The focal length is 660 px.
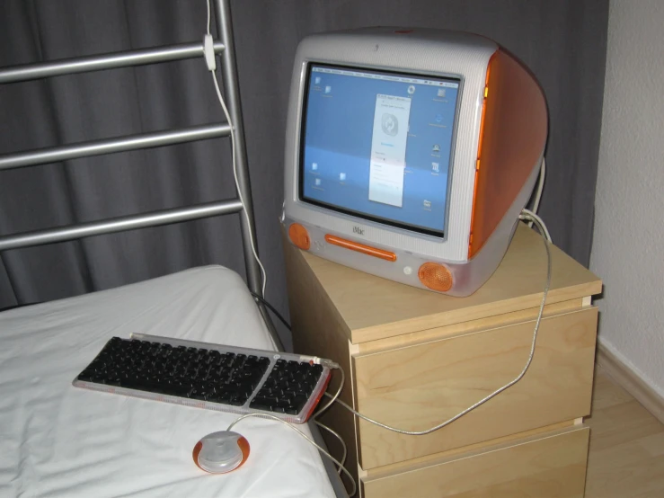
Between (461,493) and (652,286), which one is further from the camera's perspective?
(652,286)

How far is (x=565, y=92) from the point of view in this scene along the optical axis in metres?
1.49

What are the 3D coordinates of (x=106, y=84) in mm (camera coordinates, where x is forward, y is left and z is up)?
(1262, 430, 314)

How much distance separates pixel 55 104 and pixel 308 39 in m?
0.52

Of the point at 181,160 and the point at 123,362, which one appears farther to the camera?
the point at 181,160

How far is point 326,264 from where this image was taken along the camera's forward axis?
3.65 feet

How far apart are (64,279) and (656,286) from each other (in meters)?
1.27

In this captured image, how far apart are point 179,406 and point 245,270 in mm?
602

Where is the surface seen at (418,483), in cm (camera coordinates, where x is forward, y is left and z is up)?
(103, -13, -36)

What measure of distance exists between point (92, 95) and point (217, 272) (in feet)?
1.37

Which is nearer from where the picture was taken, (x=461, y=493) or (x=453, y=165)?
(x=453, y=165)

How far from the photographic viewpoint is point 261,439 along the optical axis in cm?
80

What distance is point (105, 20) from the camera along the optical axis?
3.99ft

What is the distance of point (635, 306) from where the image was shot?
1513 mm

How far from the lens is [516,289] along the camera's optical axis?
3.20ft

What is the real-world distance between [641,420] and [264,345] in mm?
958

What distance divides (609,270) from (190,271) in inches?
39.2

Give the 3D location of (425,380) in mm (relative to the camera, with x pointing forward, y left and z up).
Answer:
(968, -137, -193)

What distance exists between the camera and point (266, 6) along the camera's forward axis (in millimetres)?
1283

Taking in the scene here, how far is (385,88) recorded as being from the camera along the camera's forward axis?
0.96 metres

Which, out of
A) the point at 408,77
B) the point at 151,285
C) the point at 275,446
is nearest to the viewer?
the point at 275,446

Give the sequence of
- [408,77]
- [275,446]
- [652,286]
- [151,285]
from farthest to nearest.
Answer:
[652,286] > [151,285] > [408,77] > [275,446]

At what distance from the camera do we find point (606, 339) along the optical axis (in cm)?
164
